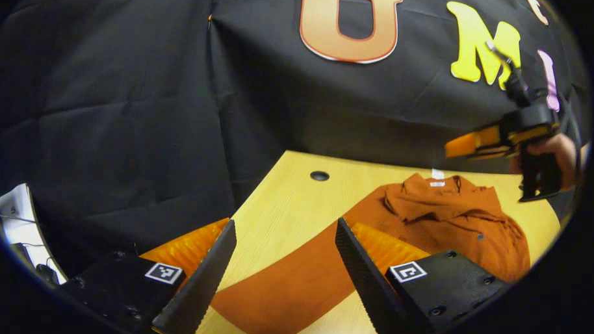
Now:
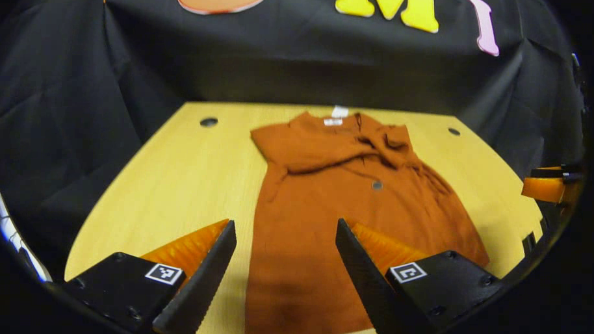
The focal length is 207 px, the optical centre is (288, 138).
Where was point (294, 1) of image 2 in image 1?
[416, 60]
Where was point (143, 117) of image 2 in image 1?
[236, 157]
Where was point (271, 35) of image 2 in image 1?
[393, 94]
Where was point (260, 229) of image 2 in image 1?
hidden
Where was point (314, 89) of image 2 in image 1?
[419, 150]
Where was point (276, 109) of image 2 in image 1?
[380, 167]
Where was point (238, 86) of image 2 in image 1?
[351, 140]
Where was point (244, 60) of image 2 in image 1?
[364, 115]
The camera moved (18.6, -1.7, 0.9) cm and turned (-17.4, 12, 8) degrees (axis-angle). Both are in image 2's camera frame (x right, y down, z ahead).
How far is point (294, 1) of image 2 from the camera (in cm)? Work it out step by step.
Match in image 1: (416, 60)
Lens distortion: too large to triangulate
Depth by eye ~ 40.2 cm
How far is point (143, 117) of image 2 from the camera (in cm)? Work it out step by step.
Match in image 1: (236, 157)
Lens distortion: too large to triangulate
Depth by eye ~ 58.4 cm
